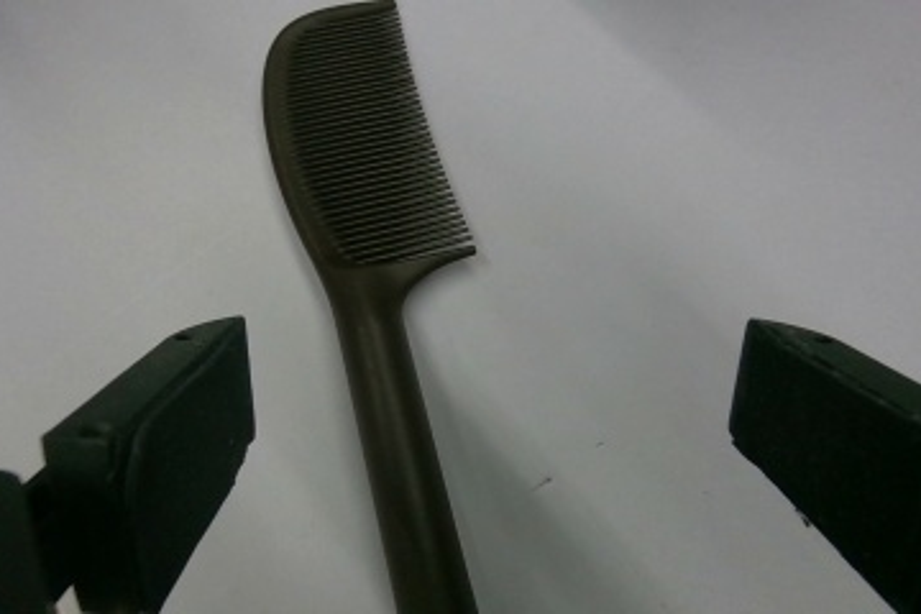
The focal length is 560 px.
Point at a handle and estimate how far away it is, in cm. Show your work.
Pixel: (428, 576)
Edge pixels: (370, 468), (434, 451)
Size in pixels = sqrt((434 - 370)^2 + (468 - 451)^2) = 66 px
Real size: about 1.8 cm
Depth = focal length * real size / size in pixels = 560 * 1.8 / 66 = 15.3 cm
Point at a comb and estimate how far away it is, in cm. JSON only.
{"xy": [362, 177], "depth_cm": 17.6}
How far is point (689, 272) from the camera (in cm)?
16.6
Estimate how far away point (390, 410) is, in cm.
15.0
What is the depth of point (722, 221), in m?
0.170
